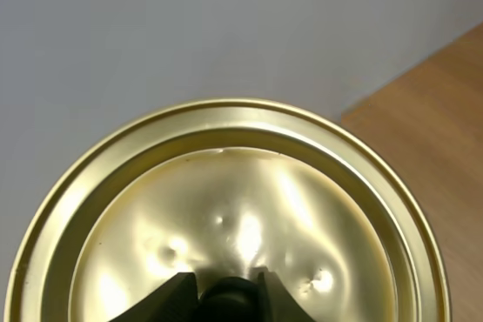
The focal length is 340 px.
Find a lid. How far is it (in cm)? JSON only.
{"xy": [216, 189], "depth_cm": 14.9}
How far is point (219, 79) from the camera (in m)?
0.372
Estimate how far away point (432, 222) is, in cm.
45.3
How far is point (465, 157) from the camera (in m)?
0.492
